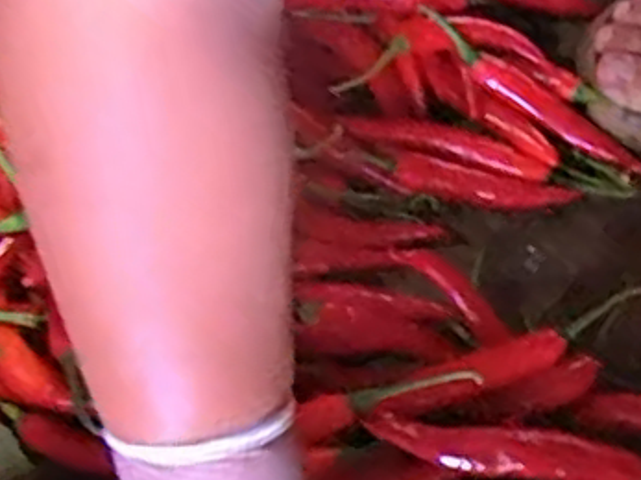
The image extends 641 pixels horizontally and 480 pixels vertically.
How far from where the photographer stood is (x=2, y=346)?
48.5 cm

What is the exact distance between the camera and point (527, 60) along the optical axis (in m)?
0.574

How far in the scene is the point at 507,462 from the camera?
479 mm

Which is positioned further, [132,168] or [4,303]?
[4,303]

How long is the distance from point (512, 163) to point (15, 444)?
11.47 inches

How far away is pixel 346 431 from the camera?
0.486 meters

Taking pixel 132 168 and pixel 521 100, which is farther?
pixel 521 100

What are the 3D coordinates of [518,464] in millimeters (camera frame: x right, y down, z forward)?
(90, 102, 479)

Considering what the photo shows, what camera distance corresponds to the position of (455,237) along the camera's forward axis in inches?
22.20

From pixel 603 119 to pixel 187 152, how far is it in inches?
12.51

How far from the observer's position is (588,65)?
0.585m

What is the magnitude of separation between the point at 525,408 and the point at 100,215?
0.254m

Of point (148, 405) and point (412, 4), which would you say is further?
point (412, 4)

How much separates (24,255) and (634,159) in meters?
0.317

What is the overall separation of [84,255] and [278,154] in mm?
67

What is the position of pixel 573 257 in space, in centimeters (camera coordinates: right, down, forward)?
(13.3, 0.9, 55.0)

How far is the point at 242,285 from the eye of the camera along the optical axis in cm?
35.4

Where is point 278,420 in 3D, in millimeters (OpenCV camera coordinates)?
(-14, 63, 377)

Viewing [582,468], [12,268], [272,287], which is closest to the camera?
[272,287]

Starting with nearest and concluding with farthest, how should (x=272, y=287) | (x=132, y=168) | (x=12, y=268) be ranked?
(x=132, y=168)
(x=272, y=287)
(x=12, y=268)

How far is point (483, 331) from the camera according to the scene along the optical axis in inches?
20.49

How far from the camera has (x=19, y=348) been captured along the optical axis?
0.481 m

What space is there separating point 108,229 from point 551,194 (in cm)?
30.2
